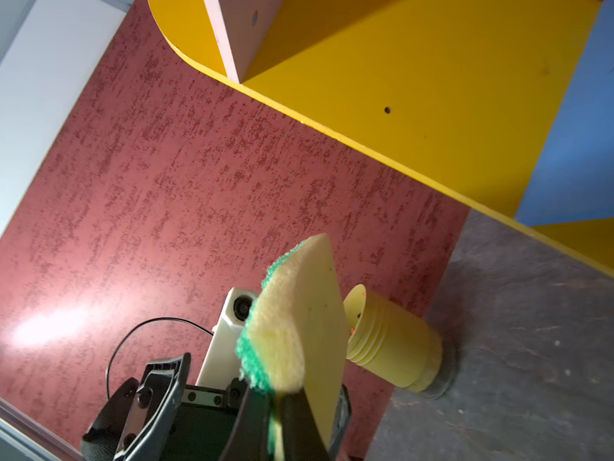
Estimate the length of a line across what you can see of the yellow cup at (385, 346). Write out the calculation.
True size ≈ 10.3 cm
Edges: (371, 371), (405, 311)
Apparent size = √((405 − 371)² + (371 − 311)²) = 69 px
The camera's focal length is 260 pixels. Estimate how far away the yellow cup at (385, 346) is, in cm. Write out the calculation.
Depth = focal length × true size / apparent size = 260 × 10.3 / 69 = 38.8 cm
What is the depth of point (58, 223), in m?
0.625
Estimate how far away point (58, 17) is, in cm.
68.2
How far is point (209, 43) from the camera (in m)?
0.239
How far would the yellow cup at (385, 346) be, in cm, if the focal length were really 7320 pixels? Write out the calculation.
Depth = focal length × true size / apparent size = 7320 × 10.3 / 69 = 1092.7 cm
